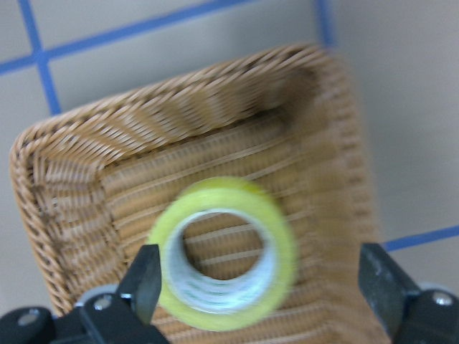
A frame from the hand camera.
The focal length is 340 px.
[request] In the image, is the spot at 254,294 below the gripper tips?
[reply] yes
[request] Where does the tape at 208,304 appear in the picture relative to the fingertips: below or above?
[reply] below
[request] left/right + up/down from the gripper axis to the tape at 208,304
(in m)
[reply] 0.034m left, 0.084m down
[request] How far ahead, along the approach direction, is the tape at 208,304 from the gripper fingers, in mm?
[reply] 85mm
